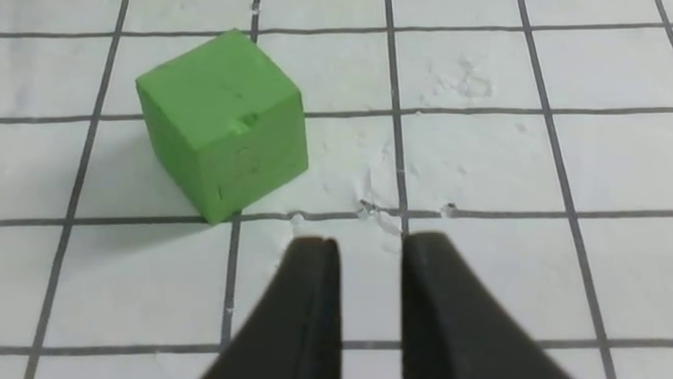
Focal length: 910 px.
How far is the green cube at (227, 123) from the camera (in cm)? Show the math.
Actual span ≈ 4.7 cm
Edge pixels: (186, 53), (269, 192)
Span in pixels = √((269 − 186)² + (192 − 53)²) = 162 px
Depth = focal length × actual span / span in pixels = 910 × 4.7 / 162 = 26.4 cm
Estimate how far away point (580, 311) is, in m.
0.239
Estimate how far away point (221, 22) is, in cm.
32.6
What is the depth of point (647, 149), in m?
0.279
